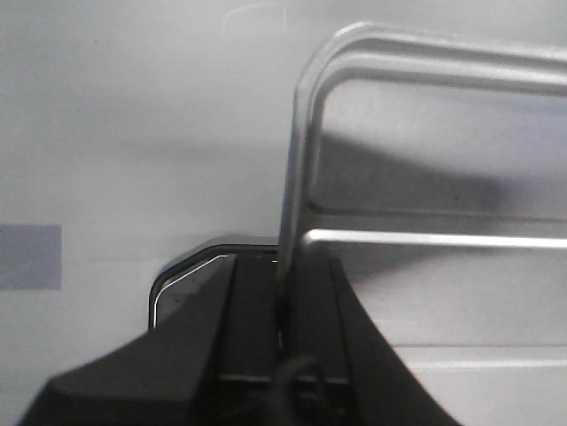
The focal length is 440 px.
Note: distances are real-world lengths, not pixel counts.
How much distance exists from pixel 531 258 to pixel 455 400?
0.064 metres

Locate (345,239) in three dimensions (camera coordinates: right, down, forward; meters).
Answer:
(0.023, 0.015, 0.142)

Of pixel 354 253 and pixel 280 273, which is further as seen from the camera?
pixel 354 253

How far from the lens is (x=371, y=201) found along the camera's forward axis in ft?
0.465

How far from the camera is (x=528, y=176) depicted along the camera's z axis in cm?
15.0

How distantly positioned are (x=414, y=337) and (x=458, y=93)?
0.089 meters

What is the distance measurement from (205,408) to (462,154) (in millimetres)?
114

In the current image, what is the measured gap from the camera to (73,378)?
59 mm

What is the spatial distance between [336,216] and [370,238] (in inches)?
0.59

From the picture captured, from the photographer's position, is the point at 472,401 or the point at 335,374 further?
the point at 472,401

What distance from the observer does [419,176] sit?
142 millimetres

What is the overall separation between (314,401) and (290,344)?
1.2 cm

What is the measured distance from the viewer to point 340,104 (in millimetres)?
130

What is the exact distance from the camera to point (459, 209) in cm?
14.9

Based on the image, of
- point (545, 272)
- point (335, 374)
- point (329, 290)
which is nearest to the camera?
point (335, 374)

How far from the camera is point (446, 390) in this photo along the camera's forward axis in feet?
0.569

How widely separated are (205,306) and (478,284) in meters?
0.115

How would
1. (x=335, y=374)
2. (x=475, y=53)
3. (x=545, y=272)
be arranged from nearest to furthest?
(x=335, y=374)
(x=475, y=53)
(x=545, y=272)

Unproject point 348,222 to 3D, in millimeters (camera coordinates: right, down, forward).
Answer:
(24, 9, 141)

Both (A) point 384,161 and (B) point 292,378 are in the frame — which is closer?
(B) point 292,378

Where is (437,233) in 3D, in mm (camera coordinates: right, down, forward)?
(56, 14, 150)

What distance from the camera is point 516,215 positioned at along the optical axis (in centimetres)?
15.4

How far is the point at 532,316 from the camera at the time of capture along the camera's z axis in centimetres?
17.1
